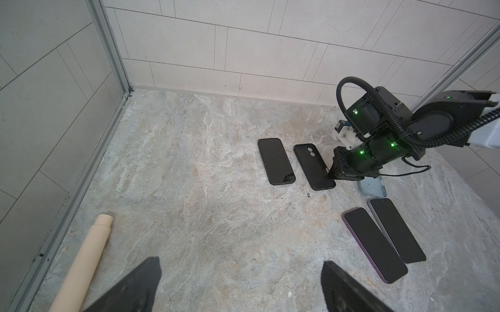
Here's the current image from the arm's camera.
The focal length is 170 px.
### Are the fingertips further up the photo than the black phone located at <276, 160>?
No.

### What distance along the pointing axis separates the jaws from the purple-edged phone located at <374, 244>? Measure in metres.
0.214 m forward.

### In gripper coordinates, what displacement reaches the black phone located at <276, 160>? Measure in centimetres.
In the gripper frame, the offset from the fingertips to the black phone located at <276, 160> is 10.4 cm to the right, 12.0 cm down and 38.4 cm forward.

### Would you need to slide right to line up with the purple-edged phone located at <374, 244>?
yes

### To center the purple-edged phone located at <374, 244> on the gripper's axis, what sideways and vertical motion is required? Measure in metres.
It's 0.307 m to the right and 0.238 m down.

